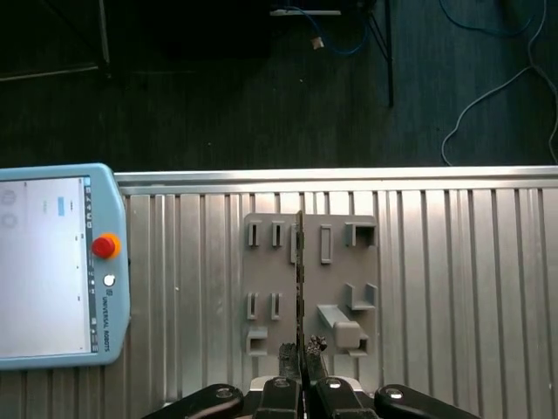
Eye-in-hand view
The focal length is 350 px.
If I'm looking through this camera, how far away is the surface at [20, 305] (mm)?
About 499 mm
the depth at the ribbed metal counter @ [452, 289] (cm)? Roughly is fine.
About 55 cm
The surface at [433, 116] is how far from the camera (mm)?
About 1409 mm
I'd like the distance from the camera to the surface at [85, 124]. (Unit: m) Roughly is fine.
About 1.37 m
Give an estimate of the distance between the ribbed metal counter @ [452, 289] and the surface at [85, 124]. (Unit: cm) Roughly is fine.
About 142 cm
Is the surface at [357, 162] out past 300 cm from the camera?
Nope
